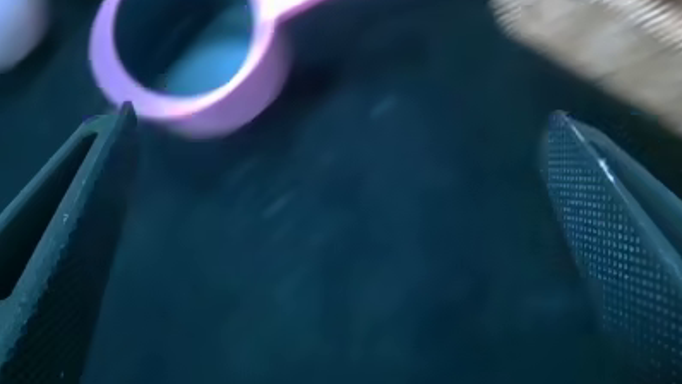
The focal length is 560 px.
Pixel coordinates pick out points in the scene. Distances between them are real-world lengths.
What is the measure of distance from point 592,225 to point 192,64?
257 mm

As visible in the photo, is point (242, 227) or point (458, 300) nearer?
point (458, 300)

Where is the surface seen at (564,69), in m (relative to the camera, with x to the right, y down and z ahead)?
(0.112, -0.062, 0.285)

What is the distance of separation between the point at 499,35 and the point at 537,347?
15.5 cm

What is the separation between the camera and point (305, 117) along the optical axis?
0.983 ft

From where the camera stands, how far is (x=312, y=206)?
0.292m

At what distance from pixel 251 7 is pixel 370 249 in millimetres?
143

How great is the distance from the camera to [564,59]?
0.285m

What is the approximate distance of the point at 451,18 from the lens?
11.70 inches

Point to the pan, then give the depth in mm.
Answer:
[189, 35], 318 mm

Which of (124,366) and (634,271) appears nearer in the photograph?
(634,271)

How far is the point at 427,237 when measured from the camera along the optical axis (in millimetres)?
281

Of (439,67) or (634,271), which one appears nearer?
(634,271)

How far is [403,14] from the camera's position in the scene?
0.989ft

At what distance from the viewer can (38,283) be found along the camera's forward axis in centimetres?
7.9

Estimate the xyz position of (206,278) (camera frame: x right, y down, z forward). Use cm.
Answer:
(-7.1, 4.5, 29.3)

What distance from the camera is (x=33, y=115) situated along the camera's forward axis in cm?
32.4

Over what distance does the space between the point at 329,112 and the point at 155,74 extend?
0.105 metres
